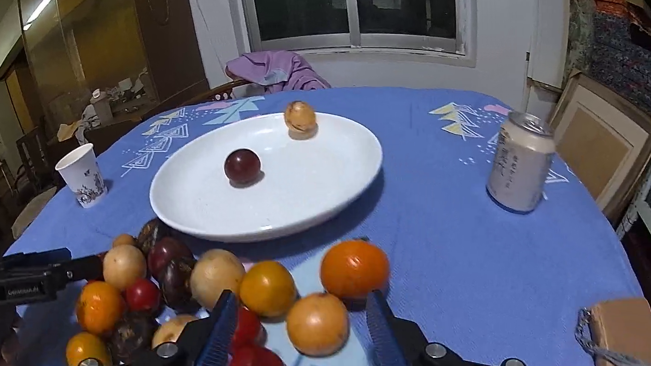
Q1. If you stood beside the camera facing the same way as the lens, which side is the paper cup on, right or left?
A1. left

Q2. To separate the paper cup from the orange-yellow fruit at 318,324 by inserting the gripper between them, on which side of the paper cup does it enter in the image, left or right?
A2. right

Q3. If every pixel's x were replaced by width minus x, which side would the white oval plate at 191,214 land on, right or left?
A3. right

